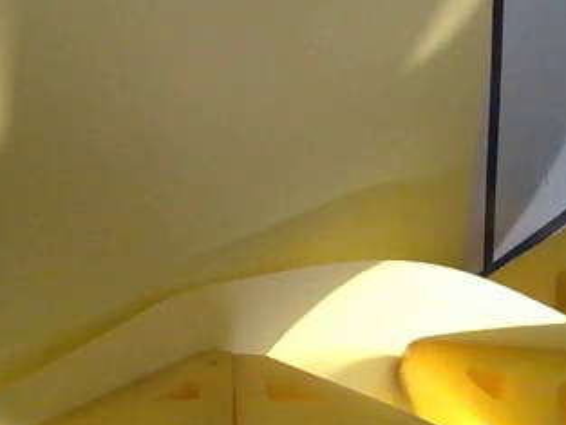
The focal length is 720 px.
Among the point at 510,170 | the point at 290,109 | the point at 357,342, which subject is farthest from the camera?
the point at 510,170

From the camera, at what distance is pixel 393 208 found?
0.380ft

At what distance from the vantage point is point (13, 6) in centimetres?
6.2

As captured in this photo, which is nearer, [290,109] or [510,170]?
[290,109]

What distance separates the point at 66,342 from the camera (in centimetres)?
7.7

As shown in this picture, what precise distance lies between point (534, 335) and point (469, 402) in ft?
0.047

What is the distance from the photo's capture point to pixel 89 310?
78 mm

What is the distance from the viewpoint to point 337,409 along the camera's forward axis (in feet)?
0.258

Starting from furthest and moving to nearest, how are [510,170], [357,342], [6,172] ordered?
[510,170], [357,342], [6,172]

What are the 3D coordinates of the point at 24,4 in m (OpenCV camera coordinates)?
(-0.024, -0.019, 0.063)

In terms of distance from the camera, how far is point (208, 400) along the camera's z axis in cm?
8.0

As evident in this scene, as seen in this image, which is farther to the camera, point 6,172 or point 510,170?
point 510,170

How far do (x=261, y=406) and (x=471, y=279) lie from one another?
0.147 feet

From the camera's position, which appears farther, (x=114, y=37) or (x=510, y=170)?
(x=510, y=170)

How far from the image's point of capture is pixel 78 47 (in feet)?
0.224

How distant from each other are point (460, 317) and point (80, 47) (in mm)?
75

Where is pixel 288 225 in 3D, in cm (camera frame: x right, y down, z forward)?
(0.1, 0.2, 9.8)

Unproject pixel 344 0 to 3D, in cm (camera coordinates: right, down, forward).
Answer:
(0.8, -2.9, 9.5)

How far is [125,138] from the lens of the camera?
2.98 inches

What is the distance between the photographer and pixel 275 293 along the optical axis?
0.098 m

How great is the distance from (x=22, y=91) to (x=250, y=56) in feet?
0.098

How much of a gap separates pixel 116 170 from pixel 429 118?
0.194 ft
